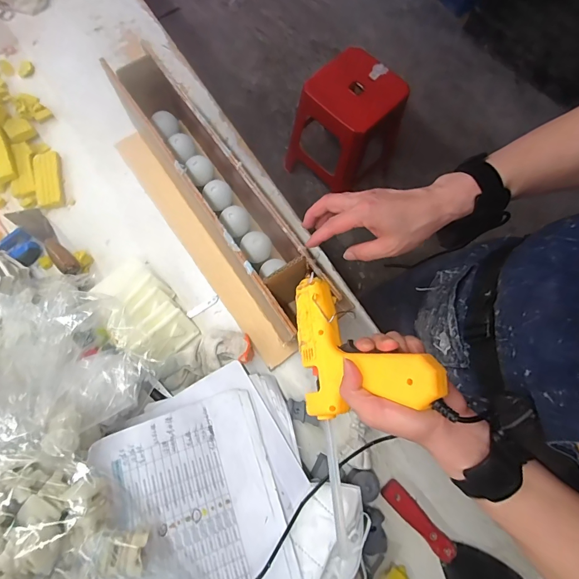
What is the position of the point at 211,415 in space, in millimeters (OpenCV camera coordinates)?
(-113, 180, 506)

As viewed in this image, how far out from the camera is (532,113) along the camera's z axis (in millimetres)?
1702

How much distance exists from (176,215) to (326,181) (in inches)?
40.75

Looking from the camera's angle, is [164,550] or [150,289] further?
[150,289]

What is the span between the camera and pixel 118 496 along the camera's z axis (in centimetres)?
42.3

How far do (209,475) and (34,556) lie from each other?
0.19m

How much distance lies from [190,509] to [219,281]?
1.086 ft

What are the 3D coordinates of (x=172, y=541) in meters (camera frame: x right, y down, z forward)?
(-0.142, 0.305, 0.431)

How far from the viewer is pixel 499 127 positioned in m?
1.74

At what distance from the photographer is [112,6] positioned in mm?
765

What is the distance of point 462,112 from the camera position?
68.64 inches

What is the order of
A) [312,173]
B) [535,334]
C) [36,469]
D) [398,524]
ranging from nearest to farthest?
1. [535,334]
2. [36,469]
3. [398,524]
4. [312,173]

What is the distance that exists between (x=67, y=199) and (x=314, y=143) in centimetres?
126.1

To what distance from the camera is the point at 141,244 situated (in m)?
0.62

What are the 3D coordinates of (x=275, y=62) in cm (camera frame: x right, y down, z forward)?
(-7.2, -115.5, 171.7)

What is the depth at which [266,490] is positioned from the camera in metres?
0.47

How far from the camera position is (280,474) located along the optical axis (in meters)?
0.48

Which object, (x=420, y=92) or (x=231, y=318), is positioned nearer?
(x=231, y=318)

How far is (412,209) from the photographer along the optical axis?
375 mm

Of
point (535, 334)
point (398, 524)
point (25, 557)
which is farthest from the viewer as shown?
point (398, 524)

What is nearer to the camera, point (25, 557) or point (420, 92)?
point (25, 557)

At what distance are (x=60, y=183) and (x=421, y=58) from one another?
1.82m

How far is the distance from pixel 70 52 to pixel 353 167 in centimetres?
109.9
